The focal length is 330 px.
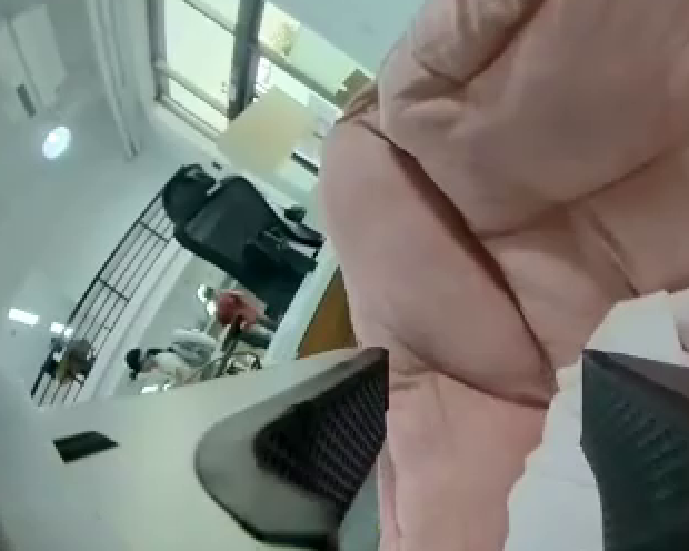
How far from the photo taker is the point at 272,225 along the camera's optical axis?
1.650 metres

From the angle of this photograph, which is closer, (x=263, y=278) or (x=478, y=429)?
(x=478, y=429)

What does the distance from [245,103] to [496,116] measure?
5.351m

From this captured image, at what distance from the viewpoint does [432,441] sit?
341mm

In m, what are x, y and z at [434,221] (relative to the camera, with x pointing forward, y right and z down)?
(0.347, 0.092, -0.056)

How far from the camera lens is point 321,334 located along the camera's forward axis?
0.689 meters

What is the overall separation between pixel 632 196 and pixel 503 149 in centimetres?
10.9

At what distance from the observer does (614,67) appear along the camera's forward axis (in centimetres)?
12.6

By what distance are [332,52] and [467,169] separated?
3.795 m

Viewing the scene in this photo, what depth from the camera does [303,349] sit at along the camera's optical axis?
26.53 inches

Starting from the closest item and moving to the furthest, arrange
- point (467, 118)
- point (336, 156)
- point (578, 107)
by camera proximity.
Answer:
point (578, 107) → point (467, 118) → point (336, 156)

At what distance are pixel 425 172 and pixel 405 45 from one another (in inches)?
5.37

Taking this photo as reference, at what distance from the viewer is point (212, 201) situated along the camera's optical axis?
4.835ft

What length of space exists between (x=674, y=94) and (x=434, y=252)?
10.44 inches

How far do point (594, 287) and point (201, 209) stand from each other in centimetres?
146.2

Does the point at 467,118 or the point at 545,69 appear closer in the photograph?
the point at 545,69

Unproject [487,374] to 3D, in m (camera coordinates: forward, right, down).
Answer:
(0.339, 0.142, 0.110)

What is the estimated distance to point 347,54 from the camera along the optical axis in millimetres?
2956

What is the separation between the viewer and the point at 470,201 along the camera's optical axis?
0.982ft

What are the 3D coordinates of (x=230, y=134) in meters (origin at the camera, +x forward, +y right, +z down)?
(3.459, -1.256, -1.374)

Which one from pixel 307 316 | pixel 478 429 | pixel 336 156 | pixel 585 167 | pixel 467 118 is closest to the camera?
pixel 585 167

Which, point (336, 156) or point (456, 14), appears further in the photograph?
point (336, 156)

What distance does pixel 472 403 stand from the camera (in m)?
0.347
